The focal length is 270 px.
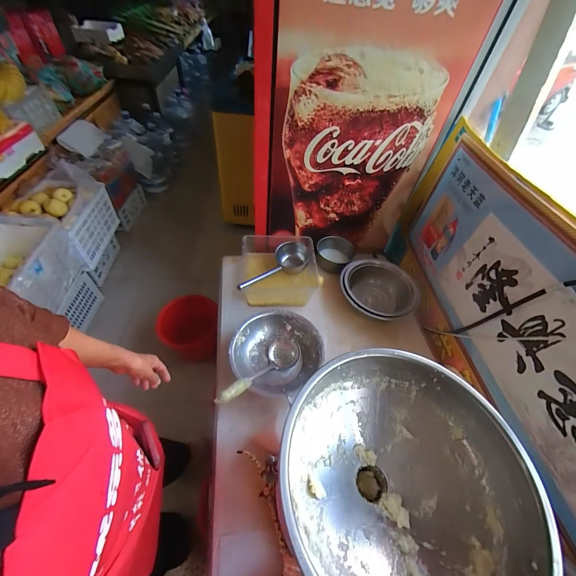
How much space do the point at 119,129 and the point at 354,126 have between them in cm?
214.3

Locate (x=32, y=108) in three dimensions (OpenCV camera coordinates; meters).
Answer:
(-1.424, -1.001, 1.529)

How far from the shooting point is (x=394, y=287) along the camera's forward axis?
3.918 feet

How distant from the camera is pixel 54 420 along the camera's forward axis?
0.216 meters

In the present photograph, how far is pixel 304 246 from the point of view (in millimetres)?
1191

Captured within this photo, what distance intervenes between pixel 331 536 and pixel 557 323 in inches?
29.54

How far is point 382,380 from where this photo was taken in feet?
1.287

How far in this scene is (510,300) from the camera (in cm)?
79.0

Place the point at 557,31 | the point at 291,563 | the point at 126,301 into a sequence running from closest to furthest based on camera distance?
1. the point at 291,563
2. the point at 557,31
3. the point at 126,301

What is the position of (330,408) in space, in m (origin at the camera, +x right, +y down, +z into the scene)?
(0.058, 0.165, 0.376)

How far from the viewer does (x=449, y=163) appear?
3.581 ft

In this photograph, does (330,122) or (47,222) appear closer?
(330,122)

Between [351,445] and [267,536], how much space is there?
0.536 m

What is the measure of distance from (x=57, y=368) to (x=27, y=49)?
2737mm

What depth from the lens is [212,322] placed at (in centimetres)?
132.2

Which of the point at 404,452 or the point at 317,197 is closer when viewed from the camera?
the point at 404,452

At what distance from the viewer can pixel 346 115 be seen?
0.934m

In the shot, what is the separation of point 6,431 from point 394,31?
1.222 metres

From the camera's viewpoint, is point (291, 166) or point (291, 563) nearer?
point (291, 563)

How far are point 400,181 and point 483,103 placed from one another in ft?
1.631

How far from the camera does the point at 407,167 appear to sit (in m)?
1.072

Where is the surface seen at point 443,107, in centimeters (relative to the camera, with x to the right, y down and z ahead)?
(53.3, -61.7, 94.0)

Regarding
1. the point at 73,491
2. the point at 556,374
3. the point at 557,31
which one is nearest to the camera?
the point at 73,491
